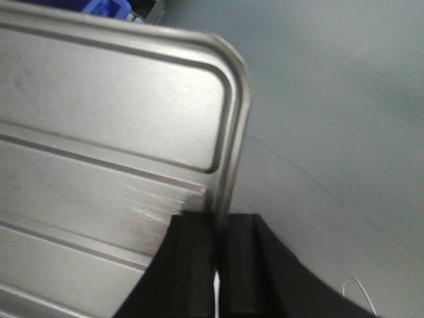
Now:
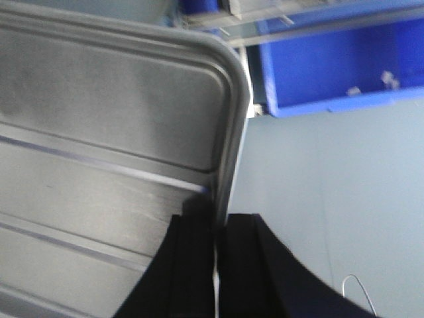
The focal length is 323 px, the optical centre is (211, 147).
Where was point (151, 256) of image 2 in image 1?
[151, 256]
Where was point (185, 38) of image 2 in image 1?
[185, 36]
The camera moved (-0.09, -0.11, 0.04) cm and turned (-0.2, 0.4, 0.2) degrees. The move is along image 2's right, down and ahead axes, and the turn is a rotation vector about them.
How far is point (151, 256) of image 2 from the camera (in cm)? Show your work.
In image 1: (151, 256)
Lens distortion: small
Corrected for the turn = (151, 256) rotated by (0.2, -0.4, -0.2) degrees = (149, 255)
Parallax in x = 149 - 151 = -2 px, too small to triangulate
Depth by eye: about 15.9 cm
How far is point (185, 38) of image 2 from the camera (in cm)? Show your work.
In image 1: (185, 36)
Lens distortion: small
Corrected for the turn = (185, 36) rotated by (0.2, -0.4, -0.2) degrees = (182, 35)
Parallax in x = 182 - 185 = -3 px, too small to triangulate
Depth by eye: about 10.6 cm
